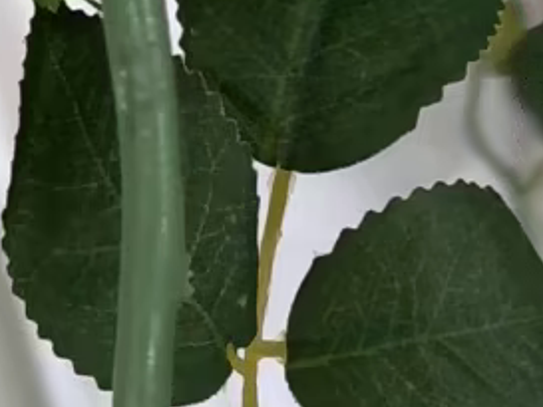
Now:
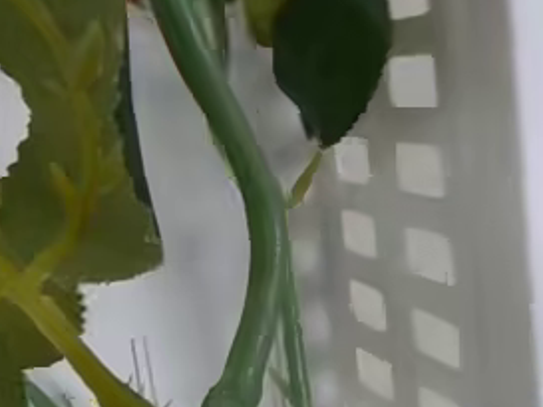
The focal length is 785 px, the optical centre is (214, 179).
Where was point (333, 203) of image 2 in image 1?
out of view
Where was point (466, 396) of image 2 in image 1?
out of view
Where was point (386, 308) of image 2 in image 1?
out of view
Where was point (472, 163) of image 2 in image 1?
out of view
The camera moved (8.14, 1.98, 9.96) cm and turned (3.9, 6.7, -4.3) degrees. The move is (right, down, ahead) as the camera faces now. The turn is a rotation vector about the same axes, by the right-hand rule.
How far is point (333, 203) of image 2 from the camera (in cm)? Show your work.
Same point in image 1: out of view, so can't triangulate
Depth by eye ≈ 28.1 cm
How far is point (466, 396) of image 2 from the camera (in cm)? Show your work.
Same point in image 1: out of view, so can't triangulate
Depth by eye ≈ 22.7 cm
